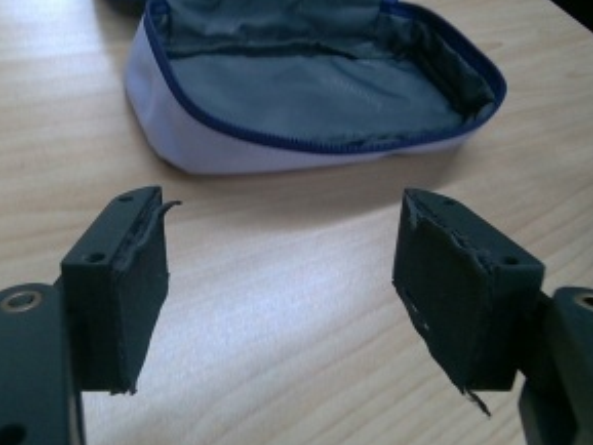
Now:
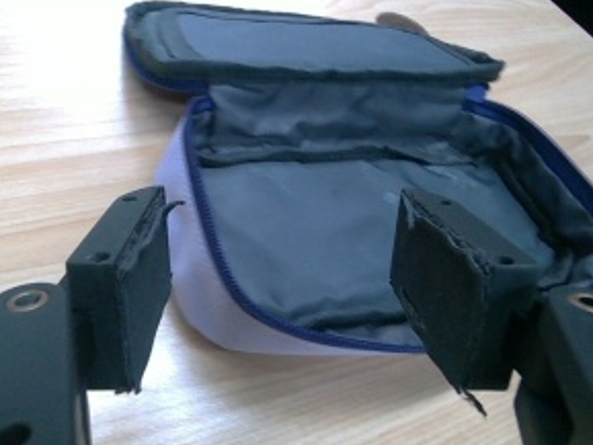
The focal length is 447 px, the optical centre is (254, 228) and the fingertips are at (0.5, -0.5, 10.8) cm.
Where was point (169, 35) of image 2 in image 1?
out of view
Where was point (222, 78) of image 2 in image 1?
out of view
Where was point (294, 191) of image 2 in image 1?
[242, 75]
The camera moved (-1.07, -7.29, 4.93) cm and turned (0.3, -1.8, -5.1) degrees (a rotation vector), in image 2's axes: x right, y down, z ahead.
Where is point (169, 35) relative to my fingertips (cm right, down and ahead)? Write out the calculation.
In image 1: out of view, so can't triangulate
Depth by eye ≈ 22.3 cm
Right of the camera = (x − centre x) × depth / focal length = (169 − 254) × 22.3 / 447 = -4.2 cm
Down from the camera = (y − centre y) × depth / focal length = (35 − 228) × 22.3 / 447 = -9.6 cm
Offset = (right, down, depth) − fingertips = (-4.2, -9.6, 22.3) − (0.5, -0.5, 10.8) = (-4.7, -9.1, 11.5) cm
Between the fingers? no
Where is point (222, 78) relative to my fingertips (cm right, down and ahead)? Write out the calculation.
In image 1: out of view, so can't triangulate
Depth by eye ≈ 21.3 cm
Right of the camera = (x − centre x) × depth / focal length = (222 − 254) × 21.3 / 447 = -1.5 cm
Down from the camera = (y − centre y) × depth / focal length = (78 − 228) × 21.3 / 447 = -7.1 cm
Offset = (right, down, depth) − fingertips = (-1.5, -7.1, 21.3) − (0.5, -0.5, 10.8) = (-2.0, -6.6, 10.5) cm
Between the fingers? no
